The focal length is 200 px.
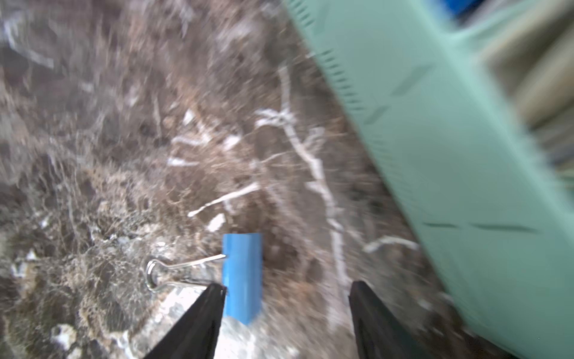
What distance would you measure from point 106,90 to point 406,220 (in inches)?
10.28

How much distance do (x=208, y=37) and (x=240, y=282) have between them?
0.19 meters

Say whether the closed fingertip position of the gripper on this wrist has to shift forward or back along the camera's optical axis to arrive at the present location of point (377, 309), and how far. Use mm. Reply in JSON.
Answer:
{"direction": "back", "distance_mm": 21}

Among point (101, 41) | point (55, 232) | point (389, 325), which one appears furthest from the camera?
point (101, 41)

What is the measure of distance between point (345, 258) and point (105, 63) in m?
0.24

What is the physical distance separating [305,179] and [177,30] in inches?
6.50

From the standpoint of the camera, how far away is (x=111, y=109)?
6.35 inches

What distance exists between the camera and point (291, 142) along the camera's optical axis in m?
0.17

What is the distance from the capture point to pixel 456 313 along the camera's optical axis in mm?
152

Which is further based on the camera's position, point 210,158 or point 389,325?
point 210,158

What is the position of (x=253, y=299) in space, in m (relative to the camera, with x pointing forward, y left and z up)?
(0.131, 0.020, -0.073)

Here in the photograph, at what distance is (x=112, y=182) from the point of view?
0.500 feet

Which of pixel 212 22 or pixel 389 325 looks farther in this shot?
pixel 212 22

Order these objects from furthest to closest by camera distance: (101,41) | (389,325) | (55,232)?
1. (101,41)
2. (55,232)
3. (389,325)

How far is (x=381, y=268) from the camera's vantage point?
15.3 cm

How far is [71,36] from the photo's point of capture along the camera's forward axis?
169 mm

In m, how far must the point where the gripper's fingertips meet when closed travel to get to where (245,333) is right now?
0.07

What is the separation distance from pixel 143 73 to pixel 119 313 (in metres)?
0.17

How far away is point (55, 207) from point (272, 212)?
159mm

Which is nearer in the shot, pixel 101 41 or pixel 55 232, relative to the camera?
pixel 55 232

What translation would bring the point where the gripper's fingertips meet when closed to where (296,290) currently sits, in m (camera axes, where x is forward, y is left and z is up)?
(0.052, -0.008, -0.024)

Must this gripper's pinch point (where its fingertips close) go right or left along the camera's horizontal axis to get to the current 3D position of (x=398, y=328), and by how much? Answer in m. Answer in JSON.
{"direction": "right", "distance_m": 0.037}

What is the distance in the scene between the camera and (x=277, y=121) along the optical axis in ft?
0.55

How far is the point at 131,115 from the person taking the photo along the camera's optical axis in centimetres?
16.2

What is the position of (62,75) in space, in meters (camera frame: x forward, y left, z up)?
(0.163, 0.181, 0.079)

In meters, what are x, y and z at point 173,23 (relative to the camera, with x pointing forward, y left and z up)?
(0.177, 0.097, 0.128)

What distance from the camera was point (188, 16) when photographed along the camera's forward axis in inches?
7.04
